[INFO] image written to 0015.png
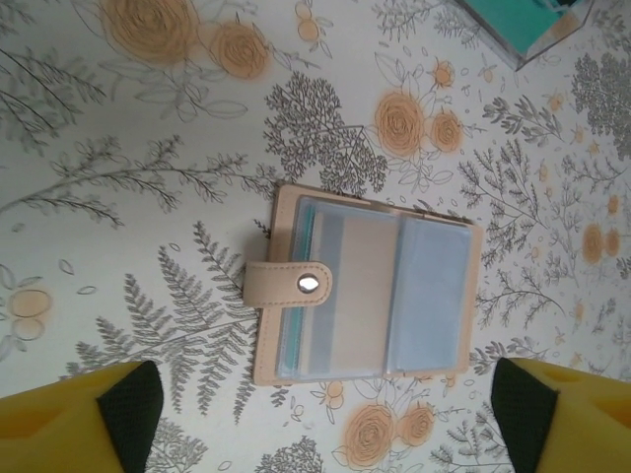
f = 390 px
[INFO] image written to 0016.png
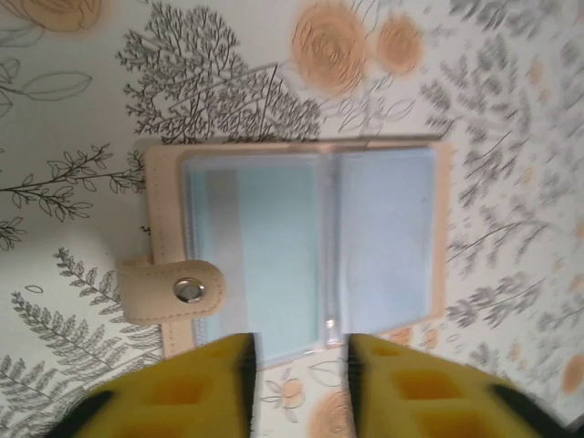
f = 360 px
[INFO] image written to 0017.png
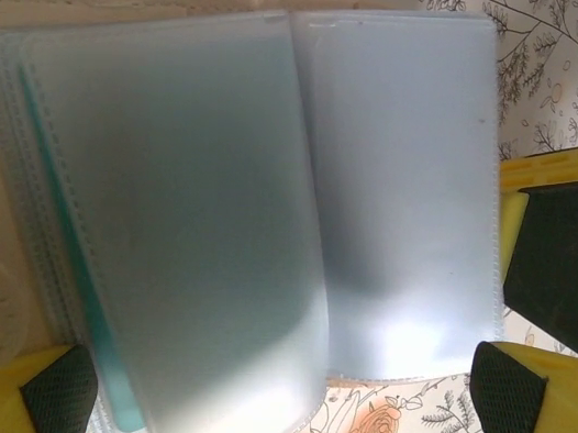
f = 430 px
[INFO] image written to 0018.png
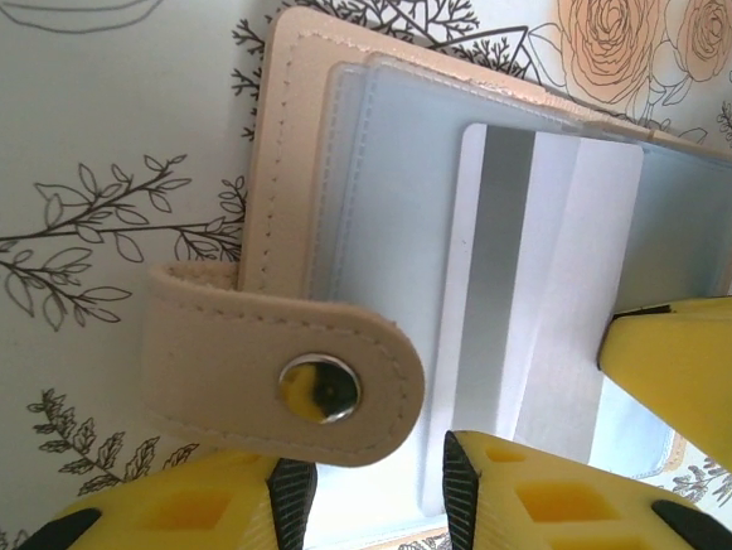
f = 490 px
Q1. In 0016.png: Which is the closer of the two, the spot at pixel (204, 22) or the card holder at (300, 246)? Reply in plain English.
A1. Of the spot at pixel (204, 22) and the card holder at (300, 246), the camera is closer to the spot at pixel (204, 22).

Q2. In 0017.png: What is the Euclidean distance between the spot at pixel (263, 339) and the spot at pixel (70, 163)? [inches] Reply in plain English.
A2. The direct distance between the spot at pixel (263, 339) and the spot at pixel (70, 163) works out to 2.3 inches.

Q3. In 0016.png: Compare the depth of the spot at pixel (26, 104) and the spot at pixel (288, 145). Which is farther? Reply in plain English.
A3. Between the spot at pixel (288, 145) and the spot at pixel (26, 104), the one that lies farther from the camera is the spot at pixel (288, 145).

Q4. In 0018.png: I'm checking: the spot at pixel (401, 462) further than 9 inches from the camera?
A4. no

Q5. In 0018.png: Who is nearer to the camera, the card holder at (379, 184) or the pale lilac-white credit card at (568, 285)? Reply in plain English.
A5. Of the pale lilac-white credit card at (568, 285) and the card holder at (379, 184), the one nearer the lens is the card holder.

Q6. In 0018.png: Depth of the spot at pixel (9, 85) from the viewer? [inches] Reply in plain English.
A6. The spot at pixel (9, 85) lies at roughly 2.5 inches from the camera.

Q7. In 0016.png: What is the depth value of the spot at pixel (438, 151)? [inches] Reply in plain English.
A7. The spot at pixel (438, 151) appears at a camera distance of 8.0 inches.

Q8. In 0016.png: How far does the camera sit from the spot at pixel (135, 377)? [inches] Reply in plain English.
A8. Measured from the camera, the spot at pixel (135, 377) is 2.7 inches away.

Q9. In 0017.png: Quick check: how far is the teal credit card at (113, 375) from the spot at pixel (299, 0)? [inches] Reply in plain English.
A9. distance from the teal credit card at (113, 375) to the spot at pixel (299, 0) is roughly 4.1 inches

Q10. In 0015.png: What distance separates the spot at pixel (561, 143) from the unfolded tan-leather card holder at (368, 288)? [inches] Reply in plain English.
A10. The distance of the spot at pixel (561, 143) from the unfolded tan-leather card holder at (368, 288) is about 9.7 inches.

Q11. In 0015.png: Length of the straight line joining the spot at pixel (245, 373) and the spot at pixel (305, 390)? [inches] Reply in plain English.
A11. The distance separating the spot at pixel (245, 373) and the spot at pixel (305, 390) is roughly 1.5 inches.

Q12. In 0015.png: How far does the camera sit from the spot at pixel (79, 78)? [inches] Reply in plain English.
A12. The spot at pixel (79, 78) has a depth from the camera of 6.1 inches.

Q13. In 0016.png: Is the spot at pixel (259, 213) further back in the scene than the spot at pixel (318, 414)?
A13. no

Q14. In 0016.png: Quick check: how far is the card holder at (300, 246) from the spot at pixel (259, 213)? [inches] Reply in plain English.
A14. The direct distance between the card holder at (300, 246) and the spot at pixel (259, 213) works out to 1.0 inches.

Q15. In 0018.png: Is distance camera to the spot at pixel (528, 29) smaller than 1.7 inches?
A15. no

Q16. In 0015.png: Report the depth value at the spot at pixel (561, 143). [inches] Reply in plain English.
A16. Measured from the camera, the spot at pixel (561, 143) is 13.2 inches away.

